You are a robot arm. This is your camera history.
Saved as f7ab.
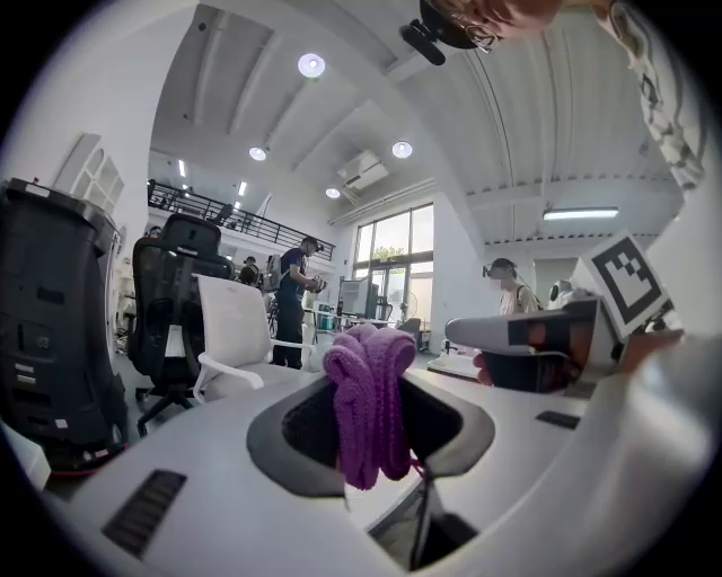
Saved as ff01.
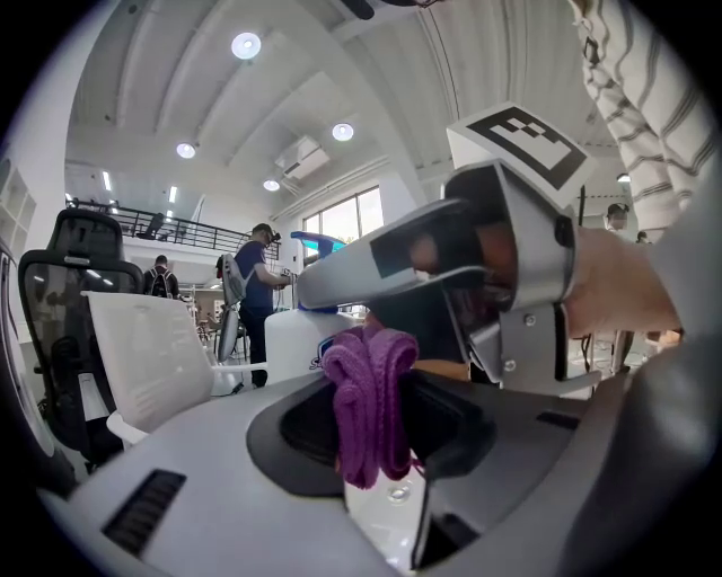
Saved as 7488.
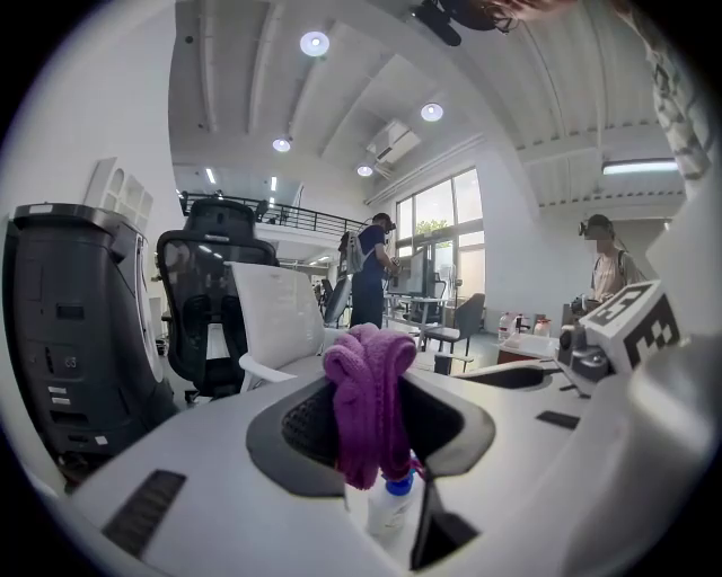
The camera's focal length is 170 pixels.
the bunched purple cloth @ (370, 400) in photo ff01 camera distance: 0.06 metres
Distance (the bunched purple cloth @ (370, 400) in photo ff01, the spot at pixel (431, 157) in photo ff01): 2.62 metres
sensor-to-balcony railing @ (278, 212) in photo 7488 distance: 5.24 metres
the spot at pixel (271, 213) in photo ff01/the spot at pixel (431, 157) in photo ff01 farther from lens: The spot at pixel (271, 213) in photo ff01
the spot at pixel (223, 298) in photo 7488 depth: 0.64 metres
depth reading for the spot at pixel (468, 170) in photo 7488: 3.80 metres
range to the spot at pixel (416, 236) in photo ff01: 0.09 metres
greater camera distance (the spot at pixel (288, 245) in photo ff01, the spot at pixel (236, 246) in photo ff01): The spot at pixel (288, 245) in photo ff01
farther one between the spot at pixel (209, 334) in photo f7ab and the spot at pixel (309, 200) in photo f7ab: The spot at pixel (309, 200) in photo f7ab
